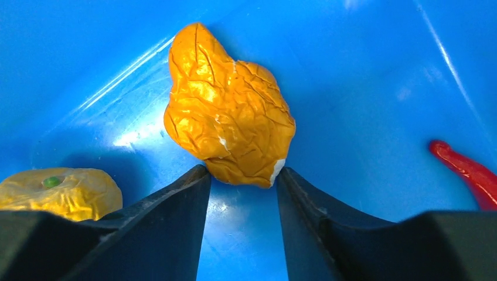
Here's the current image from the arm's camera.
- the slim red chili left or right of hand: right
